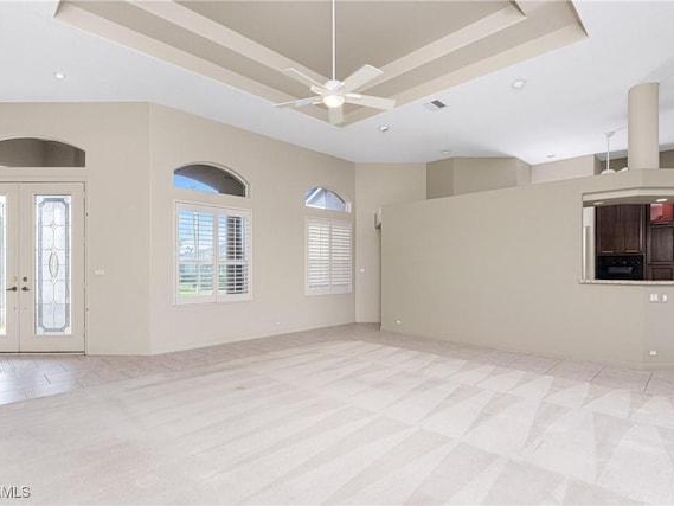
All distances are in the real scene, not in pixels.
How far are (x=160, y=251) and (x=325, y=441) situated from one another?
13.3 ft

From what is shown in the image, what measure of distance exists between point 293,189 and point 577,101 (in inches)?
190

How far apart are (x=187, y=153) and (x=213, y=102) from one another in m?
0.95

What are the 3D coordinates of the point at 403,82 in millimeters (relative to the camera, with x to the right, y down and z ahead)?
(922, -2381, 5515)

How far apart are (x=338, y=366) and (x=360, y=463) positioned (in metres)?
2.42

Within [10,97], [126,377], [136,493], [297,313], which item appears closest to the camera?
[136,493]

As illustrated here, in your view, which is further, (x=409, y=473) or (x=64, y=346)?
(x=64, y=346)

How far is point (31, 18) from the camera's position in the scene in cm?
369

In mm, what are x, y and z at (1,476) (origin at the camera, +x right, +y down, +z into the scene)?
(-2106, 1406, 2414)

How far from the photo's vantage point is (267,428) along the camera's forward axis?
3148mm

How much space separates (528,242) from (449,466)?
4271 mm

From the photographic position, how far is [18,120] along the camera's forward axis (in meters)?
5.50

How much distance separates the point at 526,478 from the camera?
8.09ft

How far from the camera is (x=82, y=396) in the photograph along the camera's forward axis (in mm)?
3860

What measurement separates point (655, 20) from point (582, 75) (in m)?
1.07

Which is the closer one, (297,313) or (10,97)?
(10,97)

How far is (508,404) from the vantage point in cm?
371

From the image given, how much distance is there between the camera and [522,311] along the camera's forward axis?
19.7ft

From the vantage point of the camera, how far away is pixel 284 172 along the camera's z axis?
7531 millimetres

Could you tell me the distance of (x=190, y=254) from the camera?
20.2 feet

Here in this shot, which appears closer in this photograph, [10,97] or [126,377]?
[126,377]

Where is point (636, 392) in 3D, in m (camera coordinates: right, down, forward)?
(3.08, 1.44, 4.13)

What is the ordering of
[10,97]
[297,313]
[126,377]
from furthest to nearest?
[297,313] → [10,97] → [126,377]
